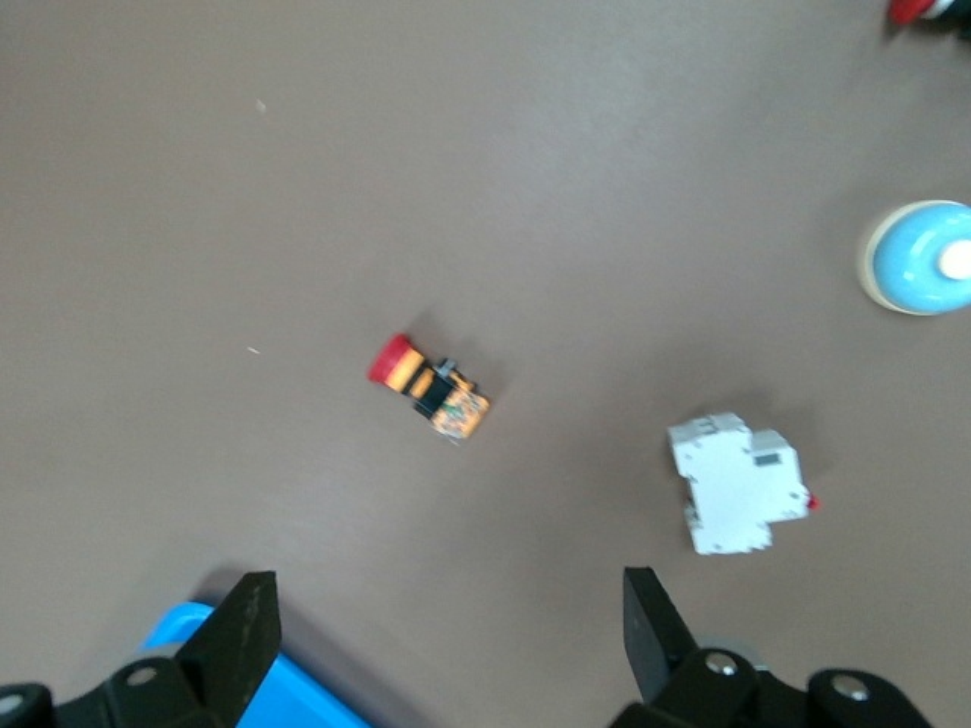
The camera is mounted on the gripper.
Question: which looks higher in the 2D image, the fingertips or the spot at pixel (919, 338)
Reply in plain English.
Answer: In the 2D image, the spot at pixel (919, 338) appears higher than the fingertips.

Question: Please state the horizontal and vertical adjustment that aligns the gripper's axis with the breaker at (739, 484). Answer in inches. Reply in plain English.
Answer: The in-plane displacement from the gripper axis to the breaker at (739, 484) amounts to 6.4 in to the right and 1.3 in down.

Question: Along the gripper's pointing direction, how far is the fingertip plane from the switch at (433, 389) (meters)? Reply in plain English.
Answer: Moving straight along its axis, the tool tip reaches the level of the switch at (433, 389) after 0.220 m.

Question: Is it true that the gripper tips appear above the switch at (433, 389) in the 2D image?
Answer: No.

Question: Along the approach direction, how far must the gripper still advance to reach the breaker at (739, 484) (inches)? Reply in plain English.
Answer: The gripper's remaining advance to be level with the breaker at (739, 484) is 7.1 in.

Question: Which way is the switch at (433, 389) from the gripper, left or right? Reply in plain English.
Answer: With respect to the fingers, the switch at (433, 389) is located on the left.

